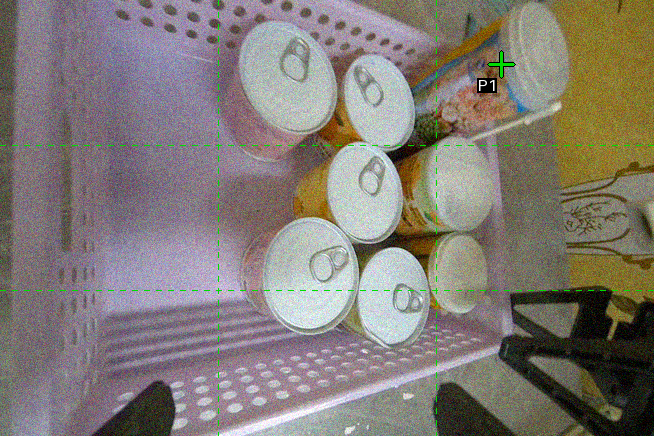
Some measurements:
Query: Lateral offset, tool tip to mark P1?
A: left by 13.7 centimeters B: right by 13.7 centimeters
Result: B
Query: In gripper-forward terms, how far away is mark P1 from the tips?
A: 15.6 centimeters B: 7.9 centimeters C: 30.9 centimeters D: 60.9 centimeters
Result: A
